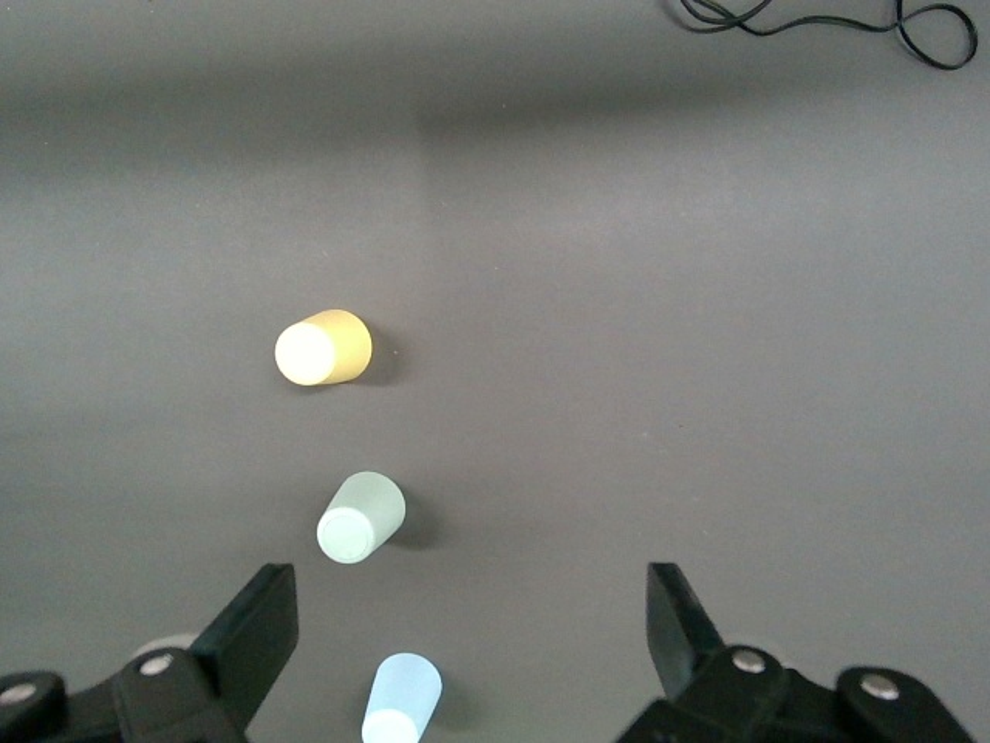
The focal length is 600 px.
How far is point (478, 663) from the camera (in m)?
0.665
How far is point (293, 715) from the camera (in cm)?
69.1
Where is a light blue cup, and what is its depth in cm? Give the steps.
Pixel: (401, 698)
Opposite edges: (370, 692), (433, 710)
Span in the image = sqrt((433 - 370)^2 + (710 - 692)^2) = 66 px
True span ≈ 7.0 cm
Depth = focal length * true span / span in the image = 600 * 7.0 / 66 = 63.6 cm
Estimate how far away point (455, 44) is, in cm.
57.4
